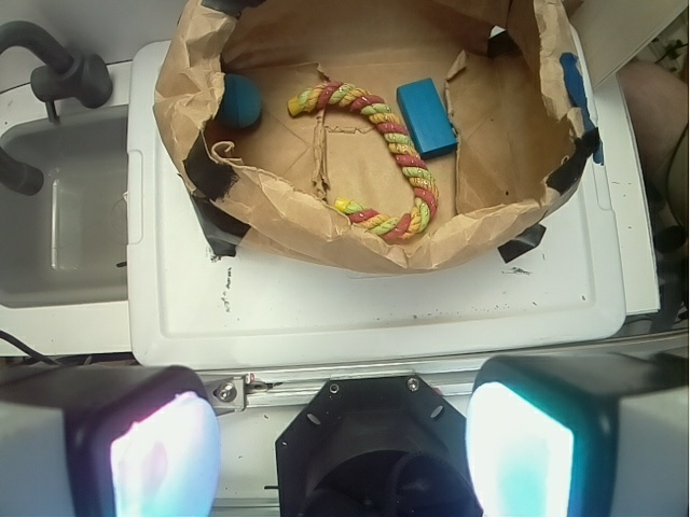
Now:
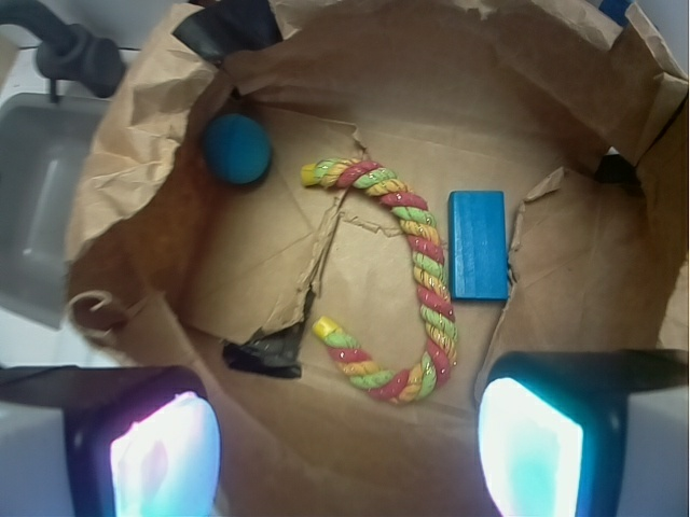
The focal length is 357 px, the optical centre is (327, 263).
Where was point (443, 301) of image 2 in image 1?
[416, 158]
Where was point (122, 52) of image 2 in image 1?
[108, 67]
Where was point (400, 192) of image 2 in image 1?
[364, 95]
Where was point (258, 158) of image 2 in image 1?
[254, 102]
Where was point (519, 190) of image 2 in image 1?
[441, 76]
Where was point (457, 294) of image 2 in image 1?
[424, 150]
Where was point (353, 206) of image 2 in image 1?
[332, 120]
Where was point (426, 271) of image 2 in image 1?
[398, 143]
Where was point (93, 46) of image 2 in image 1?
[87, 61]
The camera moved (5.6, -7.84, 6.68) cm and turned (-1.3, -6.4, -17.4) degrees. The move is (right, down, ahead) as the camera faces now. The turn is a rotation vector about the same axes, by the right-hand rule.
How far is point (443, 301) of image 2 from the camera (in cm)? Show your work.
Match in image 1: (416, 158)
Lens distortion: small
Without the rotation = (416, 158) rotated by (1.3, 6.4, 17.4) degrees = (490, 184)
Parallax in y = 184 − 301 = -117 px
Pixels from centre = 184 − 263 = -79 px
Depth = (focal length × move down − pixels from centre × move ahead) / parallax = (357 × (-7.84) − (-79) × 6.68) / (-117) = (-2798.88 − (-527.72)) / (-117) = -2271.16 / (-117) = 19.4 cm
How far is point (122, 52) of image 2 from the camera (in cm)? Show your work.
Match in image 1: (108, 67)
Lens distortion: too large to triangulate
Estimated depth ≈ 27.7 cm
